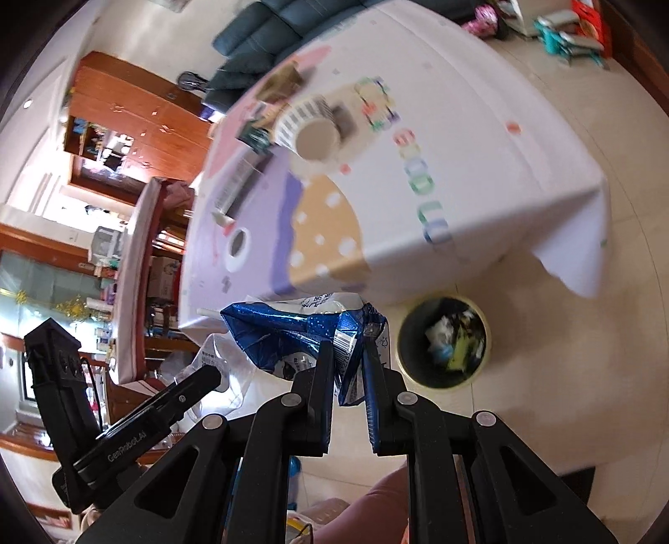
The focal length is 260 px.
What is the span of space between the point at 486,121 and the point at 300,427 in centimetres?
30.9

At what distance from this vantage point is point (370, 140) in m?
0.288

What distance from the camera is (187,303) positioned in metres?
0.520

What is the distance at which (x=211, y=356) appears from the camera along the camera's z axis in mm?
225

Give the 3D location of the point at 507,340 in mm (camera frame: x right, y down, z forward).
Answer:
(558, 185, 736)

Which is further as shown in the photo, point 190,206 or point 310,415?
point 190,206

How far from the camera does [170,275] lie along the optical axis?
1883 millimetres

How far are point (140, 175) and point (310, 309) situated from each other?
171.27 inches

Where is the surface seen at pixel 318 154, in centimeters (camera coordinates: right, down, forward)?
(-3.3, -16.8, 29.5)

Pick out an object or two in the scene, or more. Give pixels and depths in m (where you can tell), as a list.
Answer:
- round bin (443, 341)
- flattened blue carton (310, 339): 0.138 m

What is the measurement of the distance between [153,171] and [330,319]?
417.3 cm

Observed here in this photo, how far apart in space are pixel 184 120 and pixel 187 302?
9.658 ft

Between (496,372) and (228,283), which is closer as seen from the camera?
(228,283)

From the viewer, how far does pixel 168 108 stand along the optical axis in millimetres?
1849

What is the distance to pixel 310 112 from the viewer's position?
26.7cm

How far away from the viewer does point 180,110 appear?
1.940 meters

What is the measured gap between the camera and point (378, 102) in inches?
11.55

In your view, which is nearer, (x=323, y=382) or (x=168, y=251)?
(x=323, y=382)
